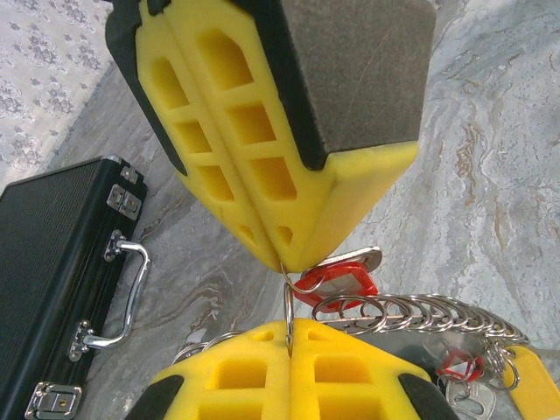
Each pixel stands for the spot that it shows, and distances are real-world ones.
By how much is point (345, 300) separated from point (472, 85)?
27.9 cm

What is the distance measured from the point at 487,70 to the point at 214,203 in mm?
317

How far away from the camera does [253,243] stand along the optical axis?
85 mm

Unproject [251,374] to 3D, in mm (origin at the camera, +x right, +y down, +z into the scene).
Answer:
(-7, 35, 73)

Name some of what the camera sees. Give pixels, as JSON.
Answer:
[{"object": "keyring", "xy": [394, 308]}]

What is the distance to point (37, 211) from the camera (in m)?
0.384

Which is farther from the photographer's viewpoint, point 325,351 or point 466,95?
point 466,95

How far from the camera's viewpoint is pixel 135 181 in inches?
15.71

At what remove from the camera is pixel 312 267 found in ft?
0.314

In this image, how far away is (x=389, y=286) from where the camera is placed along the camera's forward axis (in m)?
0.246

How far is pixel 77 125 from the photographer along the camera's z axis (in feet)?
2.021

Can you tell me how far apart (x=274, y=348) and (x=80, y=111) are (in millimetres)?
722

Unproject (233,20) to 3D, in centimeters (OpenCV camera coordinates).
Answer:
(-0.8, -2.9, 5.1)

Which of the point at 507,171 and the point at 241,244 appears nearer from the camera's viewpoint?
the point at 507,171

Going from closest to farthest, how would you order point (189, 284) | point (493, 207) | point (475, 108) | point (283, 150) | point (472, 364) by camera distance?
point (283, 150) → point (472, 364) → point (493, 207) → point (475, 108) → point (189, 284)

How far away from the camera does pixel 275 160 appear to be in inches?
2.78

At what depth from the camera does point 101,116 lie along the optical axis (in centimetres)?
59.2
